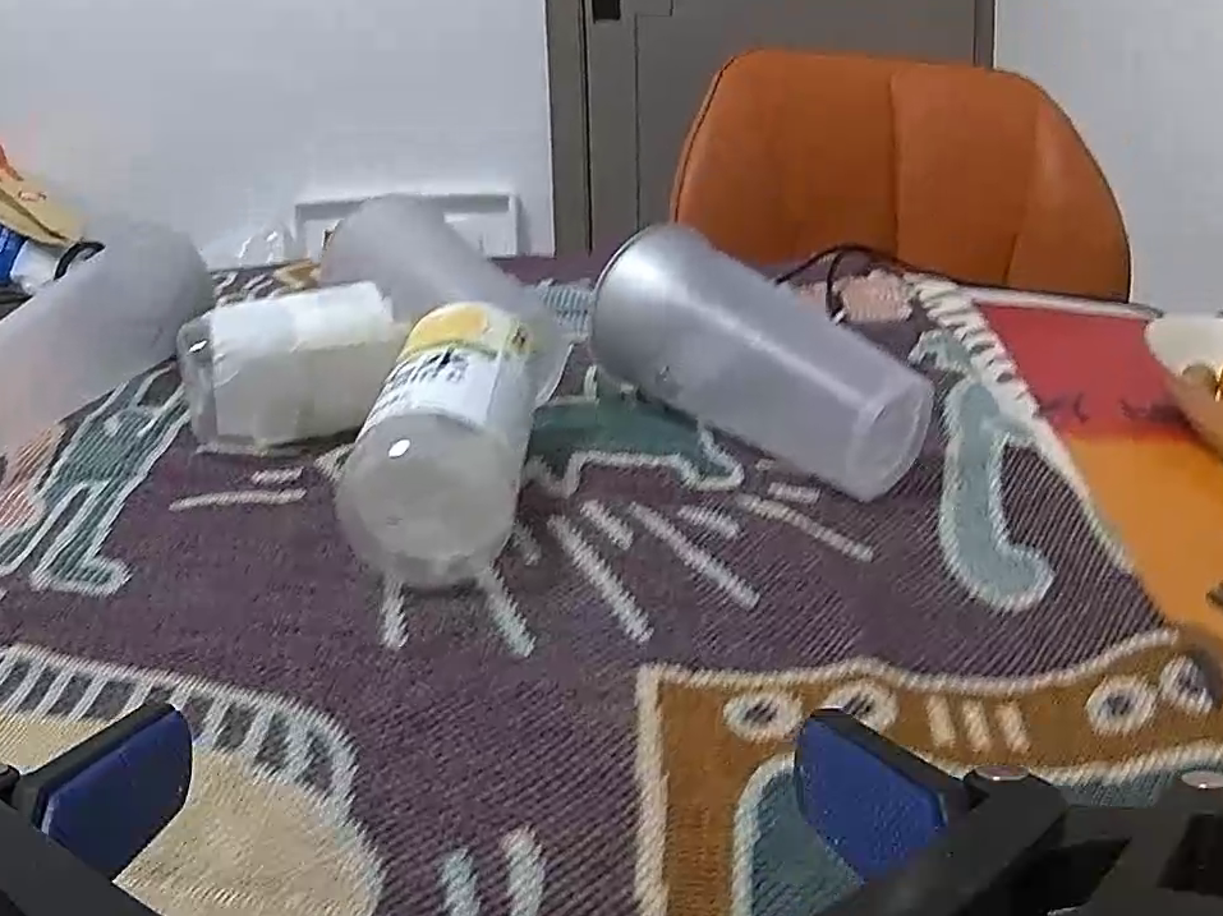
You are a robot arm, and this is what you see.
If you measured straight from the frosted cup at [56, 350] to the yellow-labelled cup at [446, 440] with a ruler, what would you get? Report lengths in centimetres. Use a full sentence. Taking depth into account, the frosted cup at [56, 350] and the yellow-labelled cup at [446, 440] are 25.1 centimetres apart.
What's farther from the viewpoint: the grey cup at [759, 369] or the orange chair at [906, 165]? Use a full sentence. Depth comparison of the grey cup at [759, 369] and the orange chair at [906, 165]: the farther is the orange chair.
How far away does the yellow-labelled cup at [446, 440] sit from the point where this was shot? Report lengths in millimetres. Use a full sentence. In this image, the depth of the yellow-labelled cup at [446, 440] is roughly 316 millimetres.
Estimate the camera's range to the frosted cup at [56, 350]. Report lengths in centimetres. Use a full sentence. The estimated depth of the frosted cup at [56, 350] from the camera is 45.0 centimetres.
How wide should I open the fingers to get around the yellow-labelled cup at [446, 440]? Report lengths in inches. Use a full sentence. Side to side, the width of the yellow-labelled cup at [446, 440] is about 2.3 inches.
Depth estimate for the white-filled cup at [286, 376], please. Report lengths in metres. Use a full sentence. The camera sees the white-filled cup at [286, 376] at a depth of 0.410 metres.
